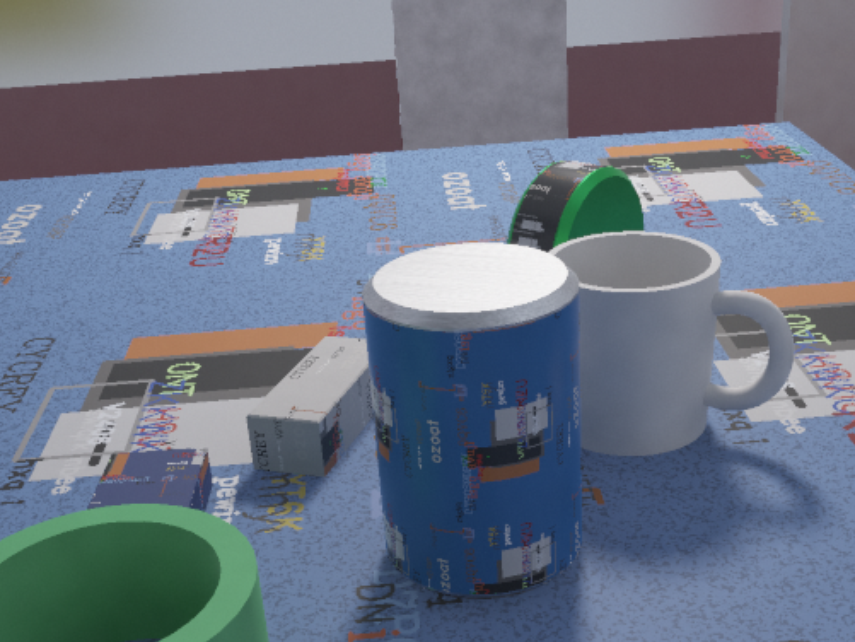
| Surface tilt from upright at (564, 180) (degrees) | 70 |
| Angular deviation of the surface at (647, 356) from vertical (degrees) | 2 |
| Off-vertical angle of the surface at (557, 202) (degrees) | 49 |
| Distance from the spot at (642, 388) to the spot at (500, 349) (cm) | 13.3 |
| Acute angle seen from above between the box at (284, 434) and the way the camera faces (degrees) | 20 |
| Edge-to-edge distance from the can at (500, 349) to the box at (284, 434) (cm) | 5.2 |
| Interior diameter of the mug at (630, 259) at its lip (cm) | 6.7 |
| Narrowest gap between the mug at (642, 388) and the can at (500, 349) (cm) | 4.6 |
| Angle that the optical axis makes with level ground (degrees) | 22 |
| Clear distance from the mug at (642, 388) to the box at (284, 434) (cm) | 8.0 |
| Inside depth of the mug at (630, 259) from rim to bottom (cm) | 7.3 |
